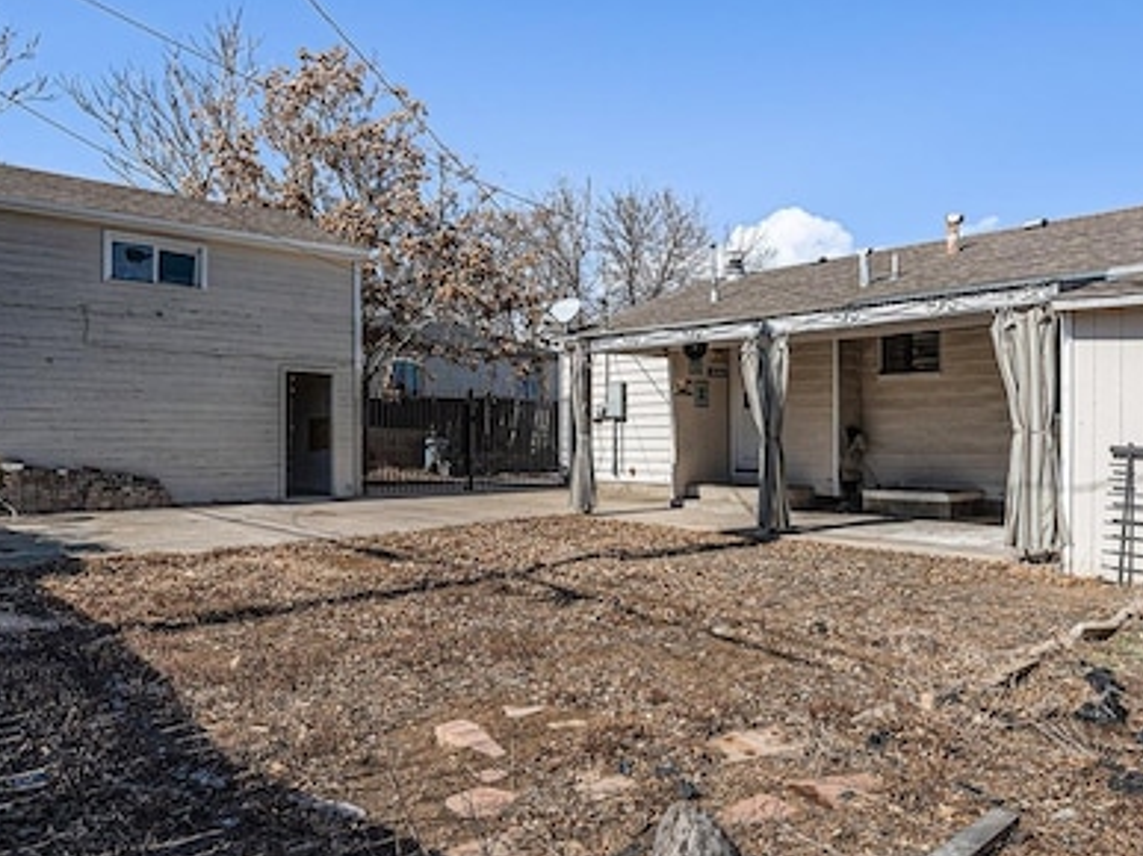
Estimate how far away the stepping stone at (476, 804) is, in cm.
303.2
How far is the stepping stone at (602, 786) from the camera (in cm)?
316.2
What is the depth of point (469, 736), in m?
3.697
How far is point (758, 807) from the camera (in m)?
2.966
